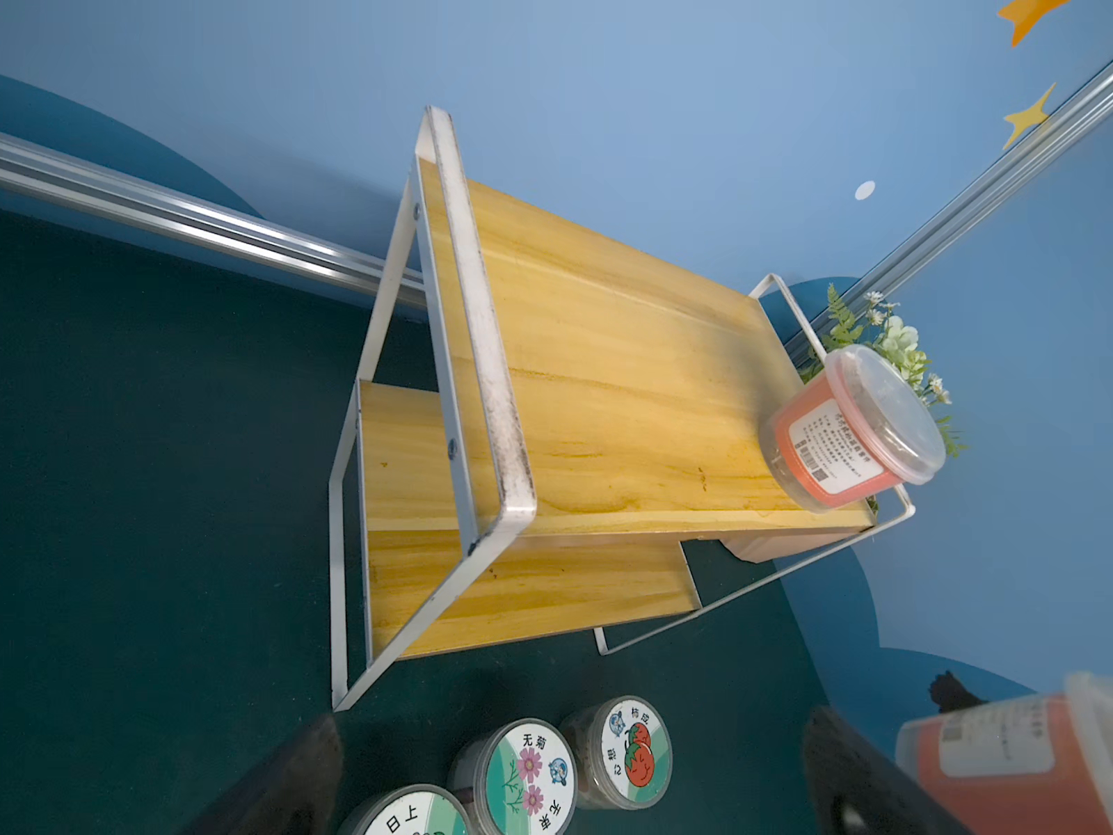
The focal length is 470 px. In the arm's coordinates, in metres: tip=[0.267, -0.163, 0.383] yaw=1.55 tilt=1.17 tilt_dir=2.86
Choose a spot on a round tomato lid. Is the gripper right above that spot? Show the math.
Round tomato lid: at (625, 749)
Spot straight below the gripper: (319, 788)
Gap right in the picture ≈ 0.226 m
Gap up in the picture ≈ 0.027 m
Picture right, in the arm's axes = (cos(yaw), sin(yaw)) = (cos(1.55), sin(1.55)) = (0.021, 1.000)
Picture up, in the arm's axes = (-sin(yaw), cos(yaw)) = (-1.000, 0.021)
Move = gap right × picture right + gap up × picture up = 0.226 × (0.021, 1.000) + 0.027 × (-1.000, 0.021) = (-0.022, 0.227) m
Goal = tip + move = (0.267, -0.163) + (-0.022, 0.227) = (0.245, 0.064) m
Length of the move = √((-0.022)² + 0.227²) = 0.228 m
Lined up (within 0.02 m)? 0.228 ≥ 0.02, so no
